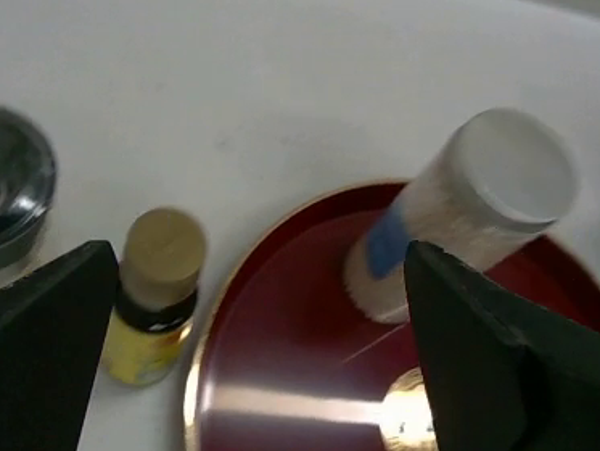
The spot at pixel (x=226, y=263) vs the spot at pixel (x=89, y=316): is the first one farther from the camera? Answer in JSON.
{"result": true}
The spot at pixel (x=8, y=239) vs the spot at pixel (x=129, y=219): is the first one farther from the camera? Answer in JSON.
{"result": false}
Length of the straight line joining the spot at pixel (x=304, y=339) and the spot at pixel (x=295, y=387)? [centimeters] Answer in JSON.
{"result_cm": 2.9}
How far away does the spot at pixel (x=295, y=387) sit from the point where this was shot? [centimeters] Answer in JSON.
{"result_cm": 35.9}
Distance from camera to the spot at pixel (x=304, y=339): does it exceed 70 cm? Answer in JSON.
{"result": false}
What is the Euclidean distance between the spot at pixel (x=89, y=316) and the spot at pixel (x=29, y=37)? [centimeters] Answer in JSON.
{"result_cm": 33.2}
From the camera, how far is the spot at pixel (x=29, y=37)? [centimeters] Answer in JSON.
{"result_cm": 40.1}
Say how far the spot at pixel (x=129, y=219) is from the spot at pixel (x=8, y=239). [centimeters] Answer in JSON.
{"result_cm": 15.3}
